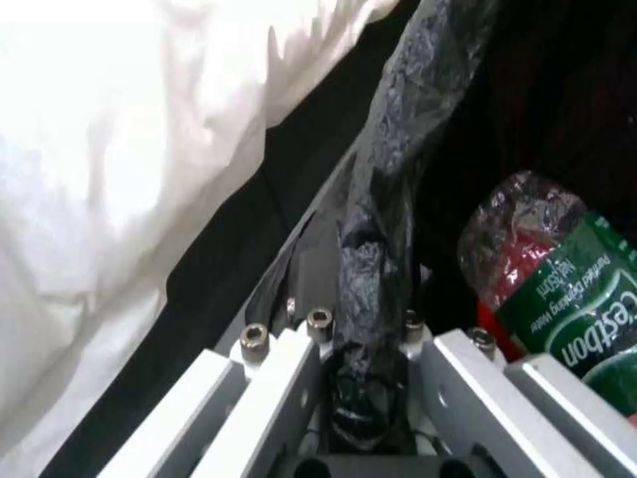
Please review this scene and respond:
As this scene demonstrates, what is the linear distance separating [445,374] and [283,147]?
1.224ft

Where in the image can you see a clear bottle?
(584,318)

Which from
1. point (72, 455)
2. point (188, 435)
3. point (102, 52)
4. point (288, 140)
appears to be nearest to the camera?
point (188, 435)

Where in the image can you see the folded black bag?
(391, 166)

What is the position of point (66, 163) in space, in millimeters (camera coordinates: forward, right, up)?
(210, -167, 39)

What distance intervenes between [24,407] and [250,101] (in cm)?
25.0

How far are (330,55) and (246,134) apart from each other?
0.170m

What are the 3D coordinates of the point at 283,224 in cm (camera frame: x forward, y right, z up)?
(44.8, -5.1, 1.9)

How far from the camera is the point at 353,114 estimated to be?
0.539 meters

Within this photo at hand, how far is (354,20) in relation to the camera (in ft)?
1.482

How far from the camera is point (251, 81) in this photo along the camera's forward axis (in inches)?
12.02

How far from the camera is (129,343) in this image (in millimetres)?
263

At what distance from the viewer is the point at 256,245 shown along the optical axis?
416 mm

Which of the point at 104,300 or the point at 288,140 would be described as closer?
the point at 104,300

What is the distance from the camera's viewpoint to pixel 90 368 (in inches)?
9.82

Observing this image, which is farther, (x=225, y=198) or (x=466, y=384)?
(x=225, y=198)

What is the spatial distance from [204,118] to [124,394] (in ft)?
0.691

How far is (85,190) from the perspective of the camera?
0.710 ft

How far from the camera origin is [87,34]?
0.723 feet
